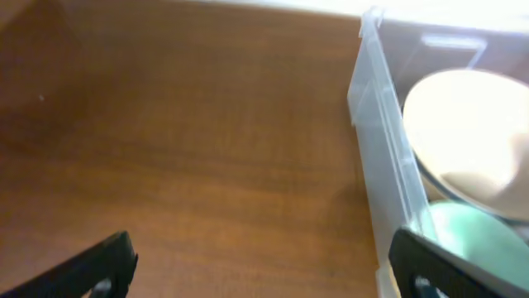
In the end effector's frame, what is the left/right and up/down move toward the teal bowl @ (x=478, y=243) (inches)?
right by 8.2 inches; down by 4.9 inches
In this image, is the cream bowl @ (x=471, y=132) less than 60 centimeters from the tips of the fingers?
yes
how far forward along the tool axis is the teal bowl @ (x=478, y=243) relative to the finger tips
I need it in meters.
0.123 meters
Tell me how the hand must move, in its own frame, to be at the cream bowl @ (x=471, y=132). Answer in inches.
right by 11.2 inches; down by 2.7 inches; forward by 10.7 inches
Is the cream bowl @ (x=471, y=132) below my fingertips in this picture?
no
